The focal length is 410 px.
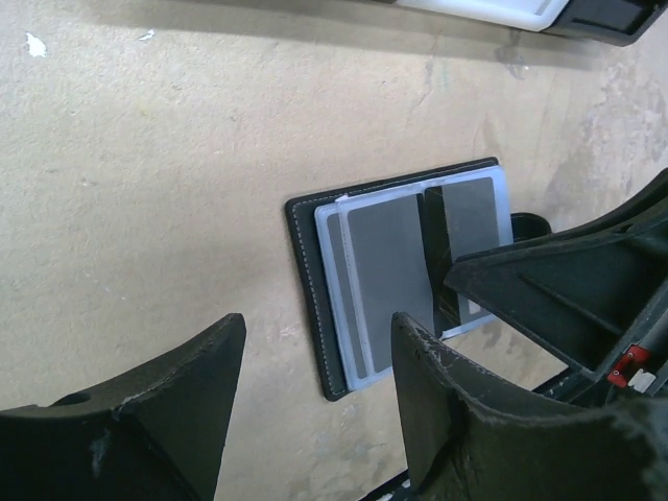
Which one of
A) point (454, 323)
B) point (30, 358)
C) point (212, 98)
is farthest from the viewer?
point (454, 323)

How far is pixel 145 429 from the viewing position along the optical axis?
0.230ft

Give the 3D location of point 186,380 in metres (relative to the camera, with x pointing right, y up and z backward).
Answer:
(-0.034, -0.028, -0.089)

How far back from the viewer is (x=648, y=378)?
0.169m

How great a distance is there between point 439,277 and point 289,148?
4.43 inches

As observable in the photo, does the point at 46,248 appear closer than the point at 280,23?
Yes

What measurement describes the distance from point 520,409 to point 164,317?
140mm

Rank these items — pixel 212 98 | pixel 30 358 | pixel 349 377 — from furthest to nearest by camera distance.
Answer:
pixel 349 377 > pixel 212 98 > pixel 30 358

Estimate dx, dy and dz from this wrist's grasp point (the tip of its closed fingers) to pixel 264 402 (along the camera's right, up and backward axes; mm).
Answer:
(-27, -44, -41)

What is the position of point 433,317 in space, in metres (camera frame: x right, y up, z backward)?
(0.055, -0.037, -0.235)

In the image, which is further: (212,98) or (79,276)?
(212,98)

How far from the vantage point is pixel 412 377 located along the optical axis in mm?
107

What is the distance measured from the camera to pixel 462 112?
25.2 centimetres

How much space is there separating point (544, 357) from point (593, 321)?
15.6 centimetres

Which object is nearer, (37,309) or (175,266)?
(37,309)

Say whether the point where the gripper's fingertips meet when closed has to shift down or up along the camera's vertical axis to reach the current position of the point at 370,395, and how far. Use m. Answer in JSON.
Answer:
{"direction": "down", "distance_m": 0.053}

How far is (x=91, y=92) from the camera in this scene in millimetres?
144

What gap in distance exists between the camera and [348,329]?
7.97 inches

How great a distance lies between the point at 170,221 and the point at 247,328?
2.25 inches

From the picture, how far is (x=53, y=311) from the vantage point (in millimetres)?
142

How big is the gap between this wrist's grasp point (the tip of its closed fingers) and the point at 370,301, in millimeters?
65

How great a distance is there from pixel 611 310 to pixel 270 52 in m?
0.191

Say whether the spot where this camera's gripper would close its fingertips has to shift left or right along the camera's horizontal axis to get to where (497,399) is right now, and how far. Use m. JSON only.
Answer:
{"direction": "right", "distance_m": 0.037}

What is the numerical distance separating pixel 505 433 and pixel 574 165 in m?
0.340

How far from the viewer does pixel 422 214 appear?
0.740 feet

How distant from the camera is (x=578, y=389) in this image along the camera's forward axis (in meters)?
0.346

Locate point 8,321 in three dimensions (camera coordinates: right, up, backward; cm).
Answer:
(-11.1, -2.3, -13.5)
